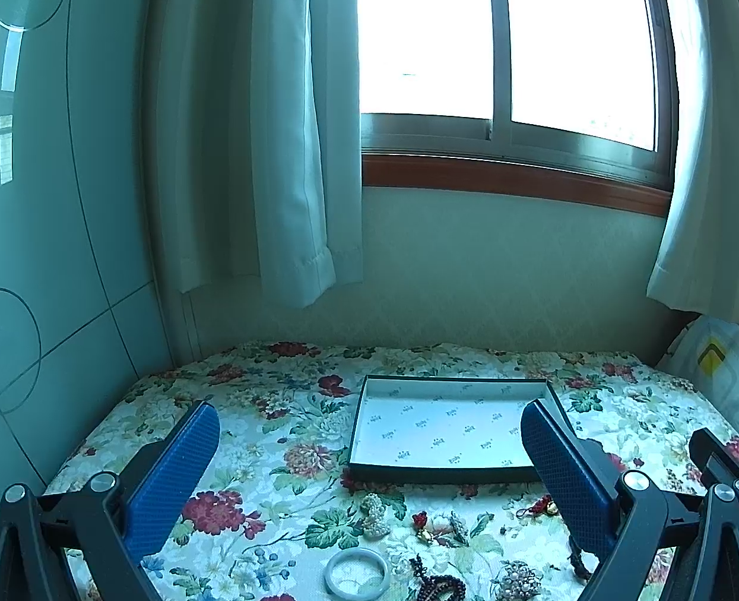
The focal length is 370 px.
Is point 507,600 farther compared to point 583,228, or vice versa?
point 583,228

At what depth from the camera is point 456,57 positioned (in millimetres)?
744

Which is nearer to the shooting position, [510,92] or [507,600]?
[507,600]

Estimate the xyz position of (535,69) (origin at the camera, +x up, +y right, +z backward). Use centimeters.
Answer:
(59.0, 42.1, -72.7)

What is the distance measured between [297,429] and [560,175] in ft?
2.420

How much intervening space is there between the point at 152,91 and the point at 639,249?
4.030 feet

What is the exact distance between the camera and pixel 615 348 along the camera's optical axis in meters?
0.839

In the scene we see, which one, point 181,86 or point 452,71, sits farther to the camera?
point 452,71

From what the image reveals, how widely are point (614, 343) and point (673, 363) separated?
0.190 meters

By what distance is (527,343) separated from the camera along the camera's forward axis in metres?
0.850

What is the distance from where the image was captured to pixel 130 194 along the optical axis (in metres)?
0.667

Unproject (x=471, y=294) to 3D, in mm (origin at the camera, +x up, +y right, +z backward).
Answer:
(15, 232, -817)

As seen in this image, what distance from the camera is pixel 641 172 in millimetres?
763

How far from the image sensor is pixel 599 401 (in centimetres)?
56.8

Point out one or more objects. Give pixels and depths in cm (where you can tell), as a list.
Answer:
- window (507,38)
- floral bedspread (251,453): 48.3 cm
- shallow rectangular tray (447,435): 52.3 cm
- smooth pale bangle (356,572)

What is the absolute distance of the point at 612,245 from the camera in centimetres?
75.0

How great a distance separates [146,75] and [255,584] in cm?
95.3

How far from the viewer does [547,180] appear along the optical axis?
710mm
